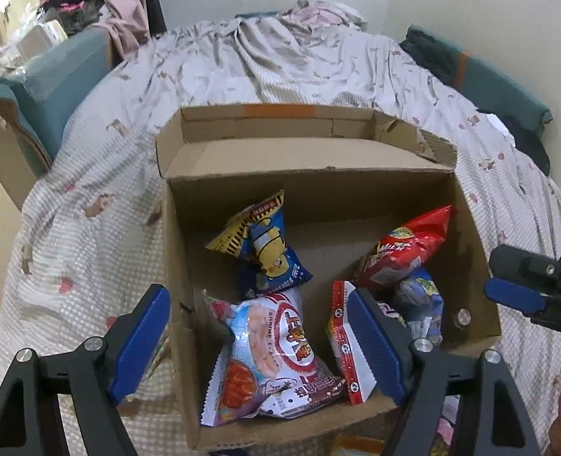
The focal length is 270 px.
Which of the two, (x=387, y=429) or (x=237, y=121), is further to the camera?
(x=237, y=121)

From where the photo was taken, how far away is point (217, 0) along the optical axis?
3.208 feet

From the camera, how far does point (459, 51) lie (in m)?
0.821

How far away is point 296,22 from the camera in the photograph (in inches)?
38.84

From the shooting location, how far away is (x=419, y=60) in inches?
36.71

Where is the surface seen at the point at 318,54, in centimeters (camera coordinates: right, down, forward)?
(15.6, -64.8, 85.7)

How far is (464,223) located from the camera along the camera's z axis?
0.231 meters

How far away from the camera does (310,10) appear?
1.046 m

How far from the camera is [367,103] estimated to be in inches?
21.43

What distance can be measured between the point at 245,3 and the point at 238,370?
1.549m

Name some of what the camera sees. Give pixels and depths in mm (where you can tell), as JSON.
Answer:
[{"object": "open cardboard box", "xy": [177, 245]}, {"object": "red bag", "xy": [404, 249], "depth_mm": 191}]

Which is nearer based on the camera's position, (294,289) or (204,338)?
(204,338)

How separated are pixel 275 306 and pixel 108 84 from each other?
57.4cm

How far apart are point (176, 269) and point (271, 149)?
0.492 ft

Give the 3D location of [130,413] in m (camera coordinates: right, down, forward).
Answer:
(-0.126, 0.165, 0.166)

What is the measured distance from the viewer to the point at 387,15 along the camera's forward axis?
1215 millimetres

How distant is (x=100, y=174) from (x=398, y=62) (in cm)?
106.7

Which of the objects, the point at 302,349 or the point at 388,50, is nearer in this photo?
the point at 302,349
